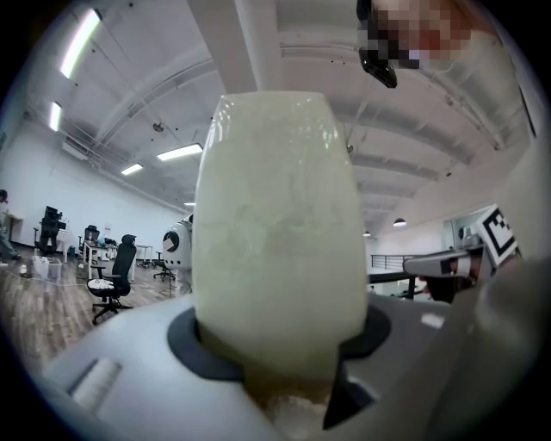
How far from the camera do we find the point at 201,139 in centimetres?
263.1

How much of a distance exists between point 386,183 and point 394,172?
2.442 ft

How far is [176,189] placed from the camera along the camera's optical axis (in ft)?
16.885

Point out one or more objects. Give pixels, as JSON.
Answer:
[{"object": "panel", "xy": [276, 241]}]

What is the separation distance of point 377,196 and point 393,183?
3.003 feet

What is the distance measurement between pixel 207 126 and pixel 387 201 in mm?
7325

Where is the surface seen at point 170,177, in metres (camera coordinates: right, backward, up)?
(-4.330, -4.191, 1.694)

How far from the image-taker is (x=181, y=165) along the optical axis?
358.2 centimetres

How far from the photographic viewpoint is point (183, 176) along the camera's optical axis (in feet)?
13.726

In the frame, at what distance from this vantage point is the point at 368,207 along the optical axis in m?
5.439

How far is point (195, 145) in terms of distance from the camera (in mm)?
1877

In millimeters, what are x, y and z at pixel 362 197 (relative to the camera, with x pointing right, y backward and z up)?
(3542, -4901, 948)

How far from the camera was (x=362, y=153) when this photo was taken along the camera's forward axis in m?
2.935

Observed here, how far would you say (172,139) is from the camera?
244.7 centimetres

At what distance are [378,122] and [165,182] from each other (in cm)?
725.3
